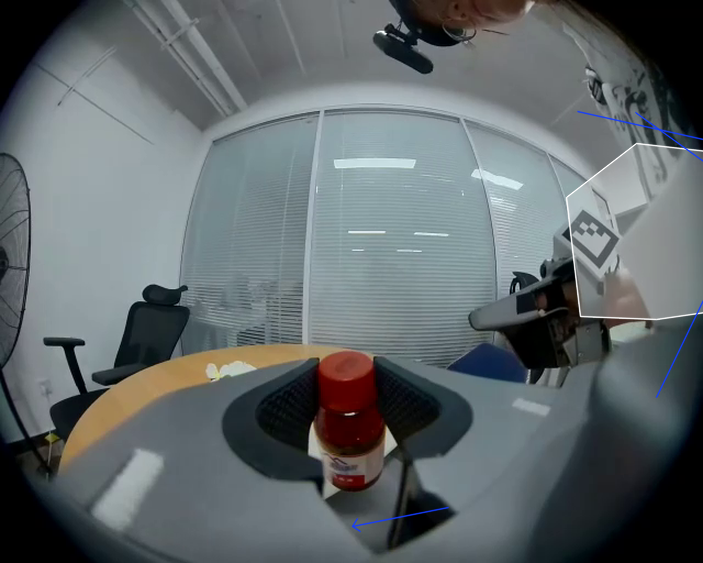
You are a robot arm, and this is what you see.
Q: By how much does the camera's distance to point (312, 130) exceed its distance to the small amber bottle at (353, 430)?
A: 0.852 metres
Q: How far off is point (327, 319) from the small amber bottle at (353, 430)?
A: 0.791 metres
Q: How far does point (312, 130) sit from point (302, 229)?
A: 0.800 metres
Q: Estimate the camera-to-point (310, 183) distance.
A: 0.888 metres
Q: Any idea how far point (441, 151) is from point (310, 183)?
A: 0.904 metres
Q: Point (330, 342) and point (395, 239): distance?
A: 0.663 metres
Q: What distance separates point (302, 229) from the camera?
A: 0.901 metres
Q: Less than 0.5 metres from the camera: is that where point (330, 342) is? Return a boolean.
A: false
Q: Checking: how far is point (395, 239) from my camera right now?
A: 0.861 metres
